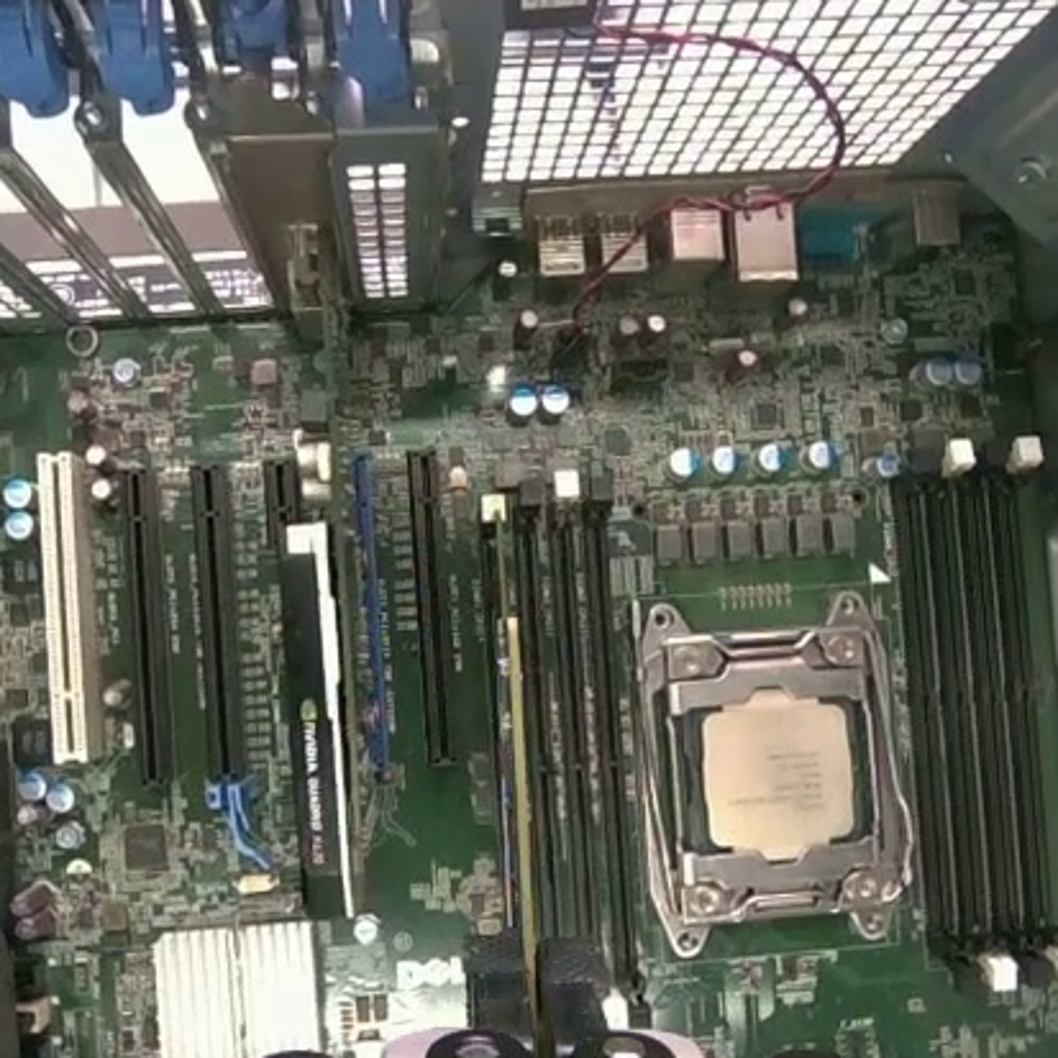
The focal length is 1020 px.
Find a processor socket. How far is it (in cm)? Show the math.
Location: (774, 810)
Edge pixels: (759, 631), (786, 914)
Apparent size = sqrt((786 - 759)^2 + (914 - 631)^2) = 284 px
Real size: about 8.3 cm
Distance from the camera = focal length * real size / apparent size = 1020 * 8.3 / 284 = 29.8 cm
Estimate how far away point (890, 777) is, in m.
0.30
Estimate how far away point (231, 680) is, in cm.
29.0
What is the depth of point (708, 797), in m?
0.29
